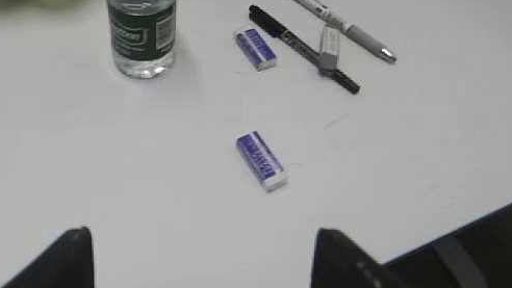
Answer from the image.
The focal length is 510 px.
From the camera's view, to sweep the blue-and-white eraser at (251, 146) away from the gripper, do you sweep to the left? no
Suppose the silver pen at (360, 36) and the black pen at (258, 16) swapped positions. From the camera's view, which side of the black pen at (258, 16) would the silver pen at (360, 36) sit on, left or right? left
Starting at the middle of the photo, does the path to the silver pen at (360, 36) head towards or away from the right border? towards
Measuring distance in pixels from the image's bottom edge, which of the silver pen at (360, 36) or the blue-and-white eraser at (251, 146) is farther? the silver pen
